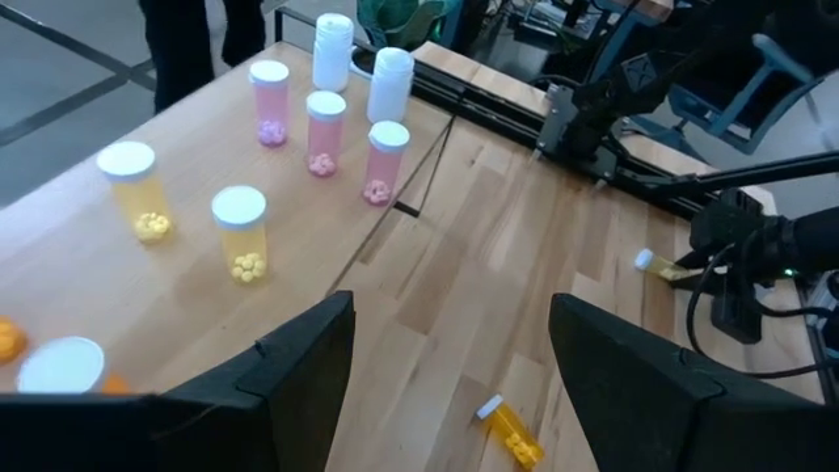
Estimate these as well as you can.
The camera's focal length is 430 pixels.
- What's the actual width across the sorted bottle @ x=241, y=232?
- 2.2 cm
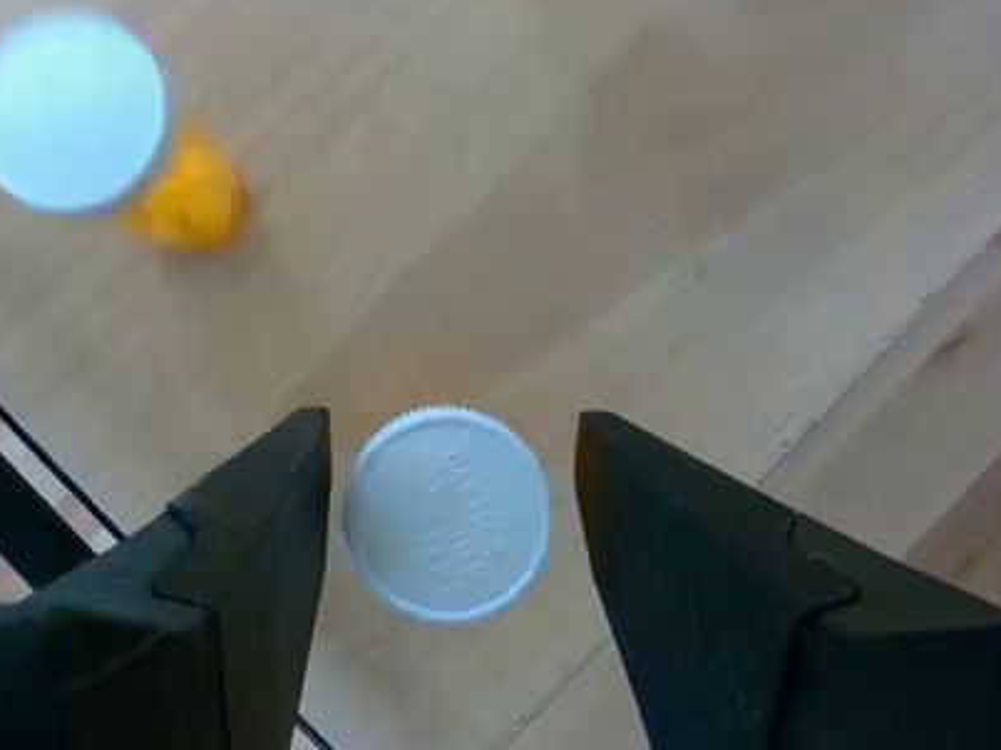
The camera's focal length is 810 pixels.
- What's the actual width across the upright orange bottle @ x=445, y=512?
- 2.6 cm
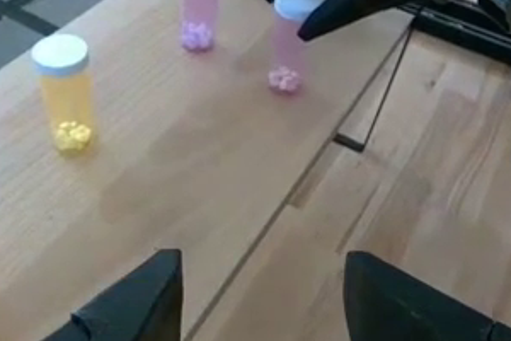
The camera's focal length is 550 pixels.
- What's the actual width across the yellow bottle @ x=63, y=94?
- 2.4 cm
